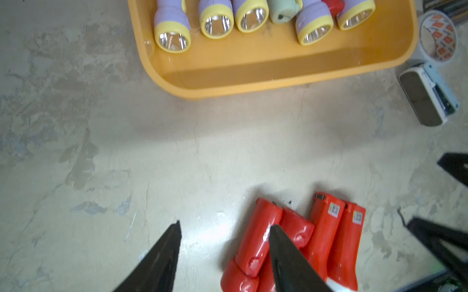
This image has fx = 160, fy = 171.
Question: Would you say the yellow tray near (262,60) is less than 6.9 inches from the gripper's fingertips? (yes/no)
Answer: no

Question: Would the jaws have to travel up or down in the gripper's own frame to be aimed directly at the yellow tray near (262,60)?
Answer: up

